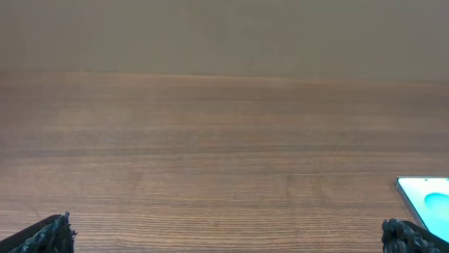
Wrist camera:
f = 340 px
1. Give the lateral move that would center the gripper on the phone seen at x=445, y=208.
(a) 21.5 cm to the right
(b) 21.5 cm to the left
a
2. If the end effector travels 42 cm straight along where it's pointed, does it stop short of the phone seen at x=445, y=208?
(a) No
(b) Yes
a
